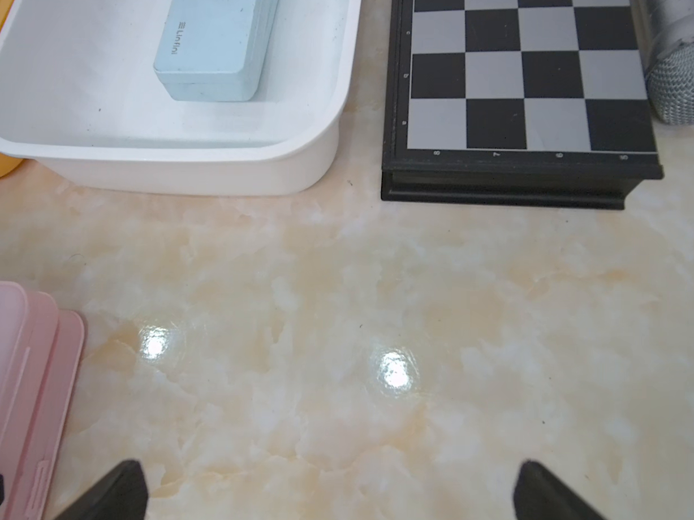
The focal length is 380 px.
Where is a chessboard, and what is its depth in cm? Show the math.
Position in the image: (518, 118)
Edges: (389, 77), (642, 77)
Apparent span = 642 − 389 = 253 px
Real span ≈ 15.8 cm
Distance = focal length × real span ÷ apparent span = 380 × 15.8 ÷ 253 = 23.7 cm
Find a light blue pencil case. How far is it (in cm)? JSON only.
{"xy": [213, 47], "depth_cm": 25.8}
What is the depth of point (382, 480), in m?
0.220
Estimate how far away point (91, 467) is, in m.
0.240
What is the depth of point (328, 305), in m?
0.256
